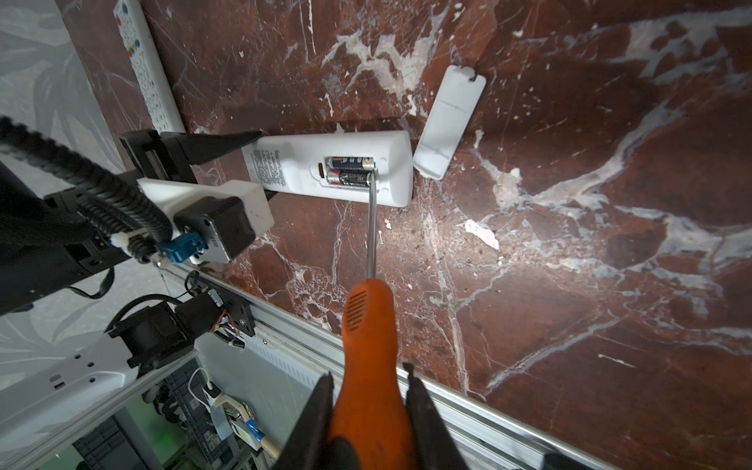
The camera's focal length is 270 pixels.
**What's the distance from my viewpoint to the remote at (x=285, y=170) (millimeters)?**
That's 240mm.

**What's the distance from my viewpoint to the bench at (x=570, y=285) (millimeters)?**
That's 161mm.

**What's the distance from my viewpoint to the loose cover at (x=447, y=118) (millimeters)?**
That's 163mm.

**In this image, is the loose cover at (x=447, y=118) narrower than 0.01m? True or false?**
False.

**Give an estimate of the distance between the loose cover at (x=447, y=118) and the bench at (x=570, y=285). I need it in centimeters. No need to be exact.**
About 12cm apart.

